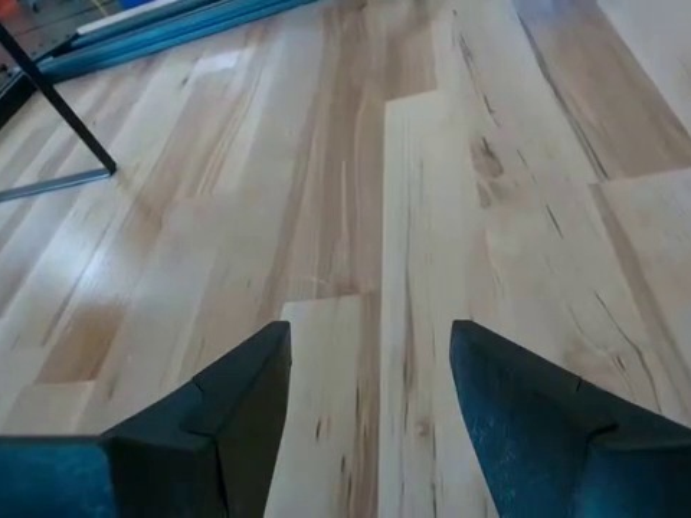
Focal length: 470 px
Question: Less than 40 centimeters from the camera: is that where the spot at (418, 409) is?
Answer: yep

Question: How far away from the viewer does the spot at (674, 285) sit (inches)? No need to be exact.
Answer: It's 6 inches away.

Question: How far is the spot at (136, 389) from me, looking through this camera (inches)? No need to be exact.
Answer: Looks like 8 inches.

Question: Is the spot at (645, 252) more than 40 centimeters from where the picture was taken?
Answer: nope

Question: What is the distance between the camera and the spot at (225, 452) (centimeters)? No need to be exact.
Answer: Close to 6 centimeters.

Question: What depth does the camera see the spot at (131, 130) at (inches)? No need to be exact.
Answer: Depth: 15 inches.

